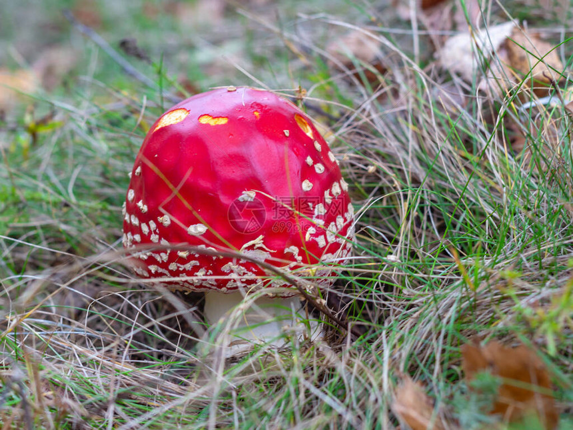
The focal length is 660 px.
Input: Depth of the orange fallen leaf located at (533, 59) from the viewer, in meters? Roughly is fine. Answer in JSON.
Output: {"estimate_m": 0.31}
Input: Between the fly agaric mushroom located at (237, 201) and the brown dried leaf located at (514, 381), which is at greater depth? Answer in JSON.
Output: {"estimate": "fly agaric mushroom"}
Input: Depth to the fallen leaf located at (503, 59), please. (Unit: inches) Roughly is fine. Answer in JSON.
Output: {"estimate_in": 13}
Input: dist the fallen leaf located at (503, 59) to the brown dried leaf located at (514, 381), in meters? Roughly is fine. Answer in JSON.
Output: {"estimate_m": 0.19}
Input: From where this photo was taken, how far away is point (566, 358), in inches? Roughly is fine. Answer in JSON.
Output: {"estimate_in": 8}
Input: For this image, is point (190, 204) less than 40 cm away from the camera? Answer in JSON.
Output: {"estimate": true}
